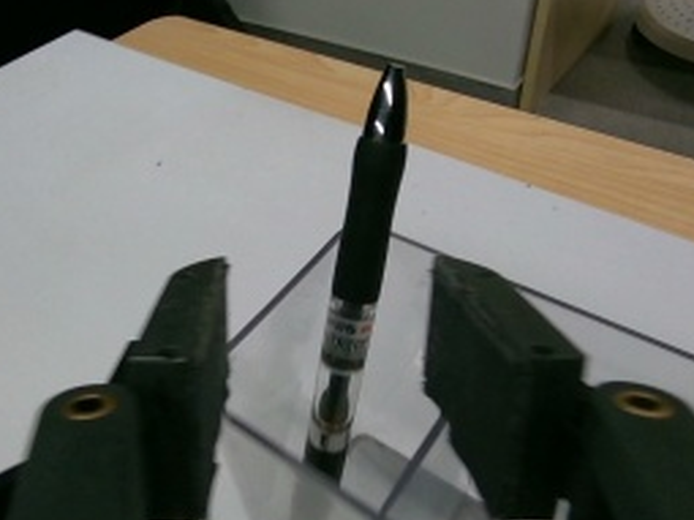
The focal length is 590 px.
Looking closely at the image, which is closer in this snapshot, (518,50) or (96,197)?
(96,197)

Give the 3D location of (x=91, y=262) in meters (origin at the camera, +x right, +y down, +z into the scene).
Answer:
(-0.129, 0.001, 0.287)

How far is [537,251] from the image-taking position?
0.929 feet

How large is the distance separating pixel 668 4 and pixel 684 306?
1.672 metres

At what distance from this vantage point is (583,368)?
73 mm

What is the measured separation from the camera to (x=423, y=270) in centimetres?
14.7

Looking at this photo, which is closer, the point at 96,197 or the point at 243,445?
the point at 243,445

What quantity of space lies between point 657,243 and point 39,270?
0.296 metres

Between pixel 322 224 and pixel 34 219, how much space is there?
0.162 metres

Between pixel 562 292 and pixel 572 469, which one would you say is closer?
pixel 572 469

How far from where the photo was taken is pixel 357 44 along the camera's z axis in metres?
1.599

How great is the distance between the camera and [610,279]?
271 millimetres

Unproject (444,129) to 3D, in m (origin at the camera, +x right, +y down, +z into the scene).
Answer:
(0.062, -0.085, 0.394)

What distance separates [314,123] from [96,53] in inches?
8.45

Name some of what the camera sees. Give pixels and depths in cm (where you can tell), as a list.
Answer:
- black pen [360,279]: 13.8 cm
- clear plastic holder [657,349]

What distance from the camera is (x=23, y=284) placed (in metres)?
0.278

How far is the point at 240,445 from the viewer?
4.44 inches

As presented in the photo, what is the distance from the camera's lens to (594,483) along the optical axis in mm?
69
